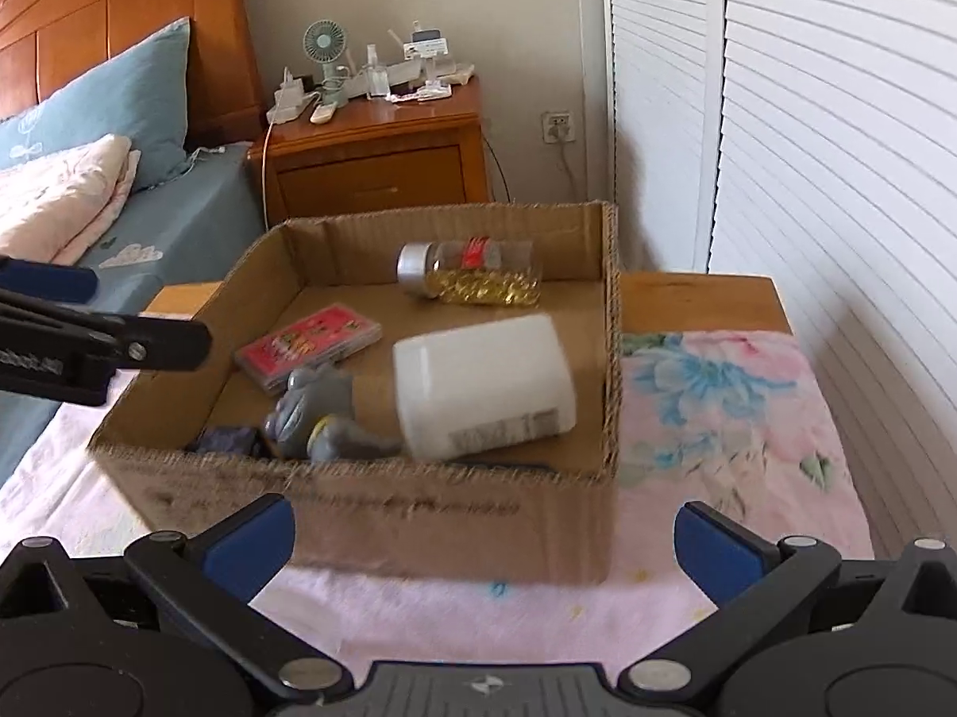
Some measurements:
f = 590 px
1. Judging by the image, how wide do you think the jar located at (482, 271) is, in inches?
1.8 inches.
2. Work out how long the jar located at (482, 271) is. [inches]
3.9 inches.
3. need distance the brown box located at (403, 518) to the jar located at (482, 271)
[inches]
8.1 inches.
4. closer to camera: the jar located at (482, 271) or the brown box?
The brown box.
